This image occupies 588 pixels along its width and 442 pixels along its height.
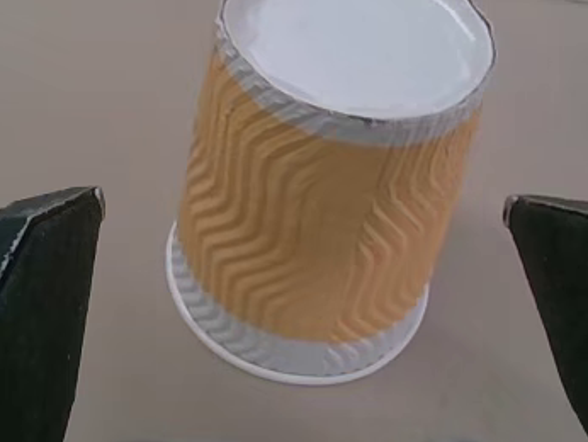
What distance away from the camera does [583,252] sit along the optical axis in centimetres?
8.7

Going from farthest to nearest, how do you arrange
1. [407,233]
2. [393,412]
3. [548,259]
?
[393,412], [407,233], [548,259]

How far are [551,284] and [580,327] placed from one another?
0.033 feet

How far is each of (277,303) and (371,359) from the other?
0.030 meters

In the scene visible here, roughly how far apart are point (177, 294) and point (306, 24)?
0.256 ft

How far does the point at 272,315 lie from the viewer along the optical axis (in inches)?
5.79

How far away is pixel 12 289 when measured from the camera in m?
0.066

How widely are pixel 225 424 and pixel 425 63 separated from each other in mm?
87

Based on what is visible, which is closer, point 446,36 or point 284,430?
point 446,36

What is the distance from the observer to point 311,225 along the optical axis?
128 mm

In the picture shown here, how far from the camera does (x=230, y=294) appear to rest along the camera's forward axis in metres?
0.149

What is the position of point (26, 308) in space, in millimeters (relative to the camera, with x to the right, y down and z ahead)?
(-28, 9, 69)

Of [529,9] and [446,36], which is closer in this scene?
[446,36]

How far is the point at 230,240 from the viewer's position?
14.1 centimetres

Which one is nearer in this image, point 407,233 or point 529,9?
point 407,233

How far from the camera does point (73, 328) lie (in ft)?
0.290

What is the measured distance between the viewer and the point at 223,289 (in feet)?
0.492

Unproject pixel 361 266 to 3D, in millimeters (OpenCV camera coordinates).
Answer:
(13, 9, 133)

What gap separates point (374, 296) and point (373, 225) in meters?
0.021

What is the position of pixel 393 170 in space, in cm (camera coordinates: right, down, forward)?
(1.7, -0.9, 11.7)

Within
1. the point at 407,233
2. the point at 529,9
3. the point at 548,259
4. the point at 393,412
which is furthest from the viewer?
the point at 529,9

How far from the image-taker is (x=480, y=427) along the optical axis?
15.5 centimetres
